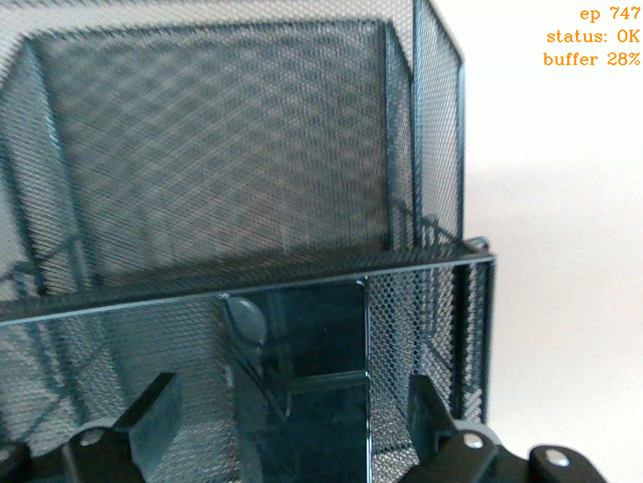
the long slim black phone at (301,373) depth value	19.4 cm
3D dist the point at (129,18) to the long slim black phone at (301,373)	25.4 cm
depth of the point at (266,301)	17.7 cm
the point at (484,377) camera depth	20.2 cm
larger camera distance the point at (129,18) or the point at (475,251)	the point at (129,18)
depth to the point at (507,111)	31.4 cm
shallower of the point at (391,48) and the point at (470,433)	the point at (470,433)
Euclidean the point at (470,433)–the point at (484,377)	10.5 cm
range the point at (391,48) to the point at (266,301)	20.5 cm
